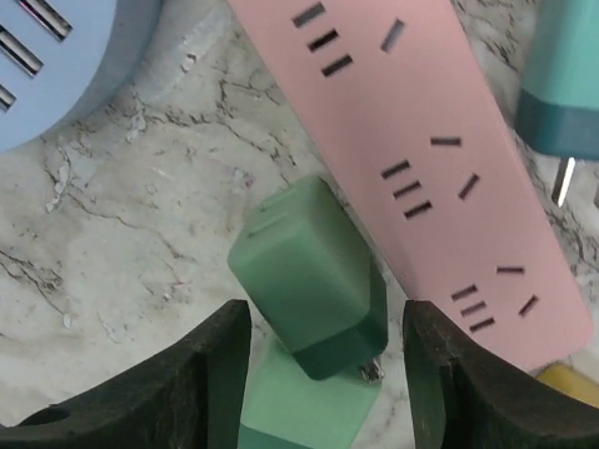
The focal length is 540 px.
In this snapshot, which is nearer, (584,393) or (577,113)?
(577,113)

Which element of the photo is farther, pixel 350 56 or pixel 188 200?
pixel 188 200

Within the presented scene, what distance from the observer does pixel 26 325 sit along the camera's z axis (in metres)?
0.207

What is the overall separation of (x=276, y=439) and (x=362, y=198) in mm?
92

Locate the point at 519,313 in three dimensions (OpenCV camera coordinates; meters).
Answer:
(0.064, 0.026, 0.150)

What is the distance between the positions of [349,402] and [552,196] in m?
0.091

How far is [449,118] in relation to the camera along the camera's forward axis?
0.423 ft

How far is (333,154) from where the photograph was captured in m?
0.136

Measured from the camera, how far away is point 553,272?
14.3 cm

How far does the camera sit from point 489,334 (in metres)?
0.154

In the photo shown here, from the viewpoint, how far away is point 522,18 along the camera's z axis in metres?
0.143

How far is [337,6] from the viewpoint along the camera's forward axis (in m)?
0.122

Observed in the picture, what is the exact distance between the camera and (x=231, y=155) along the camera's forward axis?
17.0 centimetres

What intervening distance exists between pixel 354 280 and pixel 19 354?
0.144 metres

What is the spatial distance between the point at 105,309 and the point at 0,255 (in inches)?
1.53

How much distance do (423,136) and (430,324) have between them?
1.82 inches

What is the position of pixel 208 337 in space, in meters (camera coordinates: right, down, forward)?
(-0.018, 0.023, 0.112)

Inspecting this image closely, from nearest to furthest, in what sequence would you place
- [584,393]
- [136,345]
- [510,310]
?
[510,310] → [584,393] → [136,345]

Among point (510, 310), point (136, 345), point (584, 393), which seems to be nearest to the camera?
point (510, 310)

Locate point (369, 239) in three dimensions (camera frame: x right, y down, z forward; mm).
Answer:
(23, 5, 175)

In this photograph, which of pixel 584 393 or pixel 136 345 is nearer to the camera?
pixel 584 393

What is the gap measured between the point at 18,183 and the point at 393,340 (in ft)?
0.444

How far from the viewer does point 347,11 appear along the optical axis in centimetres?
12.2
